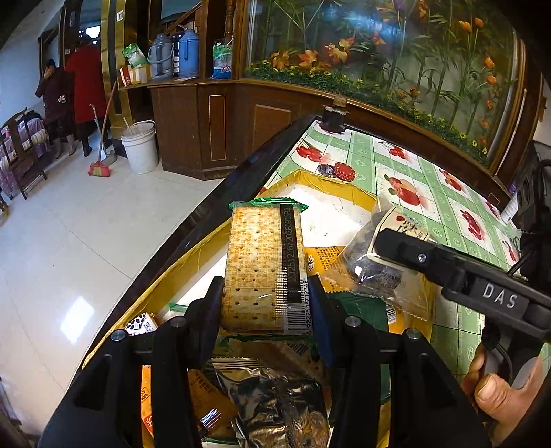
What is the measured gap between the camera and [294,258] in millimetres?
118

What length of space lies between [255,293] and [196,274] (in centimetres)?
7.3

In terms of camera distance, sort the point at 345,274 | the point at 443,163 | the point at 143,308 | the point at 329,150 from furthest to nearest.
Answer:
1. the point at 443,163
2. the point at 329,150
3. the point at 345,274
4. the point at 143,308

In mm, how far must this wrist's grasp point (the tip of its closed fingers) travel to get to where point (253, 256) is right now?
22

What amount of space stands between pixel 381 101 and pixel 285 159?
1.073m

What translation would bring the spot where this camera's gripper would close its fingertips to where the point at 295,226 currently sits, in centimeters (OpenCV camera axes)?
(1.9, -3.5, 0.2)

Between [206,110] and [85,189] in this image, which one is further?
[85,189]

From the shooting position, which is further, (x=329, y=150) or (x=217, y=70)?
(x=217, y=70)

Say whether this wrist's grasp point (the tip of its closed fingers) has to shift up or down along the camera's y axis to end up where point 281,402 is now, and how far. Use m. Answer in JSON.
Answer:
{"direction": "down", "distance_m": 0.066}

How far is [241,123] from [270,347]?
4.527 feet

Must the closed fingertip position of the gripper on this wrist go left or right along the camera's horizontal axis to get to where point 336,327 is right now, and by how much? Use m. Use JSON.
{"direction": "right", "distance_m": 0.029}

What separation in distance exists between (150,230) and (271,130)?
97.0 cm

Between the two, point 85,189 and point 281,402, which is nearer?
point 281,402

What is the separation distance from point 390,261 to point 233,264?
0.100m

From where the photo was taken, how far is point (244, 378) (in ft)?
0.327

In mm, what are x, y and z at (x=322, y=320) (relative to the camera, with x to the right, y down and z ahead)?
(24, 40, 81)

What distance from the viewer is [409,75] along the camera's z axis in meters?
0.758

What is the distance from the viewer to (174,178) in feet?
5.036

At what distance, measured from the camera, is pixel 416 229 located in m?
0.129

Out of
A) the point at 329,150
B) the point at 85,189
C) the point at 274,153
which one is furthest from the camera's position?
the point at 85,189

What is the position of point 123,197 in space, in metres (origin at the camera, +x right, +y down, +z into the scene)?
(-1.071, -0.213, 1.345)

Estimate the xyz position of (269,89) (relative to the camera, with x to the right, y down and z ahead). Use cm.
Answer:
(2.5, -79.2, 105.5)

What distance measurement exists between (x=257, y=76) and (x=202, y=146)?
60.0cm

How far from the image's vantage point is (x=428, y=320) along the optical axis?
12.2cm

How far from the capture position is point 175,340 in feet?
0.204

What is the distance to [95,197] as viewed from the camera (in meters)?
1.318

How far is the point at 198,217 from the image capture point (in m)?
0.231
